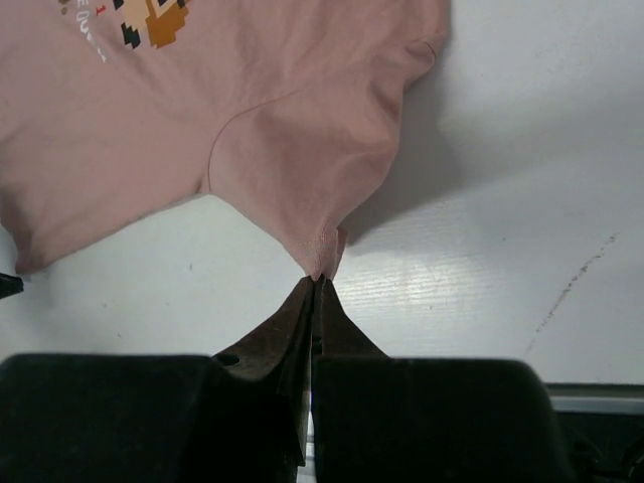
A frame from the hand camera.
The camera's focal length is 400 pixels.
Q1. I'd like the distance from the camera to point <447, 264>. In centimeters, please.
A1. Point <447, 264> sits about 25.8 centimeters away.

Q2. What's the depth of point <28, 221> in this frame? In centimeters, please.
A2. It's roughly 50.1 centimeters from the lens.

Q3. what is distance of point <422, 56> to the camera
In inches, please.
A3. Roughly 9.4 inches.

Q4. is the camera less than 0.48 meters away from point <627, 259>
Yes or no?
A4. yes

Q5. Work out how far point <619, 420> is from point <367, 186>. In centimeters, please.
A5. Best guess: 19.2 centimeters.

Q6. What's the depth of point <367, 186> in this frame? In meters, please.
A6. 0.227 meters from the camera.

